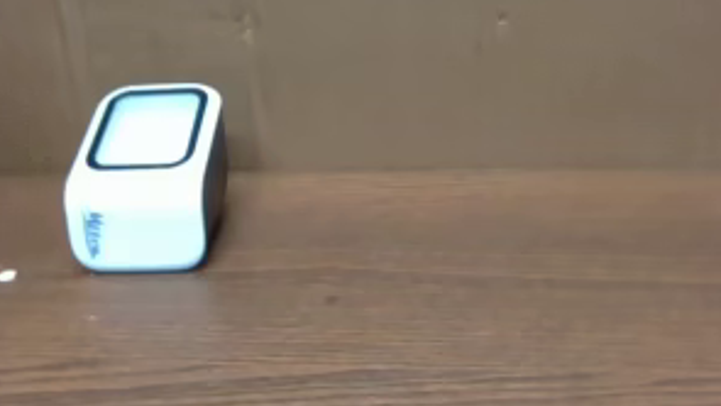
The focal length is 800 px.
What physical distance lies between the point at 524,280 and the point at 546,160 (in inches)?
6.75

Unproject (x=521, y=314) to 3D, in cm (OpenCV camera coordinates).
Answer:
(9.1, 6.3, 44.6)

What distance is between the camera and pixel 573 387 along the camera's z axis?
386mm

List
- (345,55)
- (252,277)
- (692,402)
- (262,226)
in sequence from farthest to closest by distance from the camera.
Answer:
(345,55)
(262,226)
(252,277)
(692,402)

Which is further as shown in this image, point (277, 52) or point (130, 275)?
point (277, 52)

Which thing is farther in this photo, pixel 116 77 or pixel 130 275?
pixel 116 77

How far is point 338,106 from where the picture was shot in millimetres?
627

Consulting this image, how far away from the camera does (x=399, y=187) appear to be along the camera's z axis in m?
0.611

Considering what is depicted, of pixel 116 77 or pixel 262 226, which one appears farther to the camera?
pixel 116 77

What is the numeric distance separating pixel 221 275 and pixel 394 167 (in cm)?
19.3

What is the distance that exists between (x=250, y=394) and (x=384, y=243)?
0.549ft

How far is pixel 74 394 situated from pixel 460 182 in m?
0.323

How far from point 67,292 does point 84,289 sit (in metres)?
0.010

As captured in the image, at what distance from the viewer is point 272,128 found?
64.2cm

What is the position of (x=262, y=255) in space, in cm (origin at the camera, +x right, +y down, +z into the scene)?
(-6.5, 3.5, 52.8)

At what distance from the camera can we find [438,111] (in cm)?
61.8

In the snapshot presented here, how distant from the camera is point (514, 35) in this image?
58.5cm

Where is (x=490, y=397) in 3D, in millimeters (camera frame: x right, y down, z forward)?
(63, 94, 383)

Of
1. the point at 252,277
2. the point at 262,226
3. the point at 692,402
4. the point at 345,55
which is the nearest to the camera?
the point at 692,402

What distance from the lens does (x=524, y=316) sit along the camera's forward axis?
0.443 meters

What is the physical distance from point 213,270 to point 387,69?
0.210 metres

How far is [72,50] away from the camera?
63.7 centimetres

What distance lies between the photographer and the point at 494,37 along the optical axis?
1.930ft
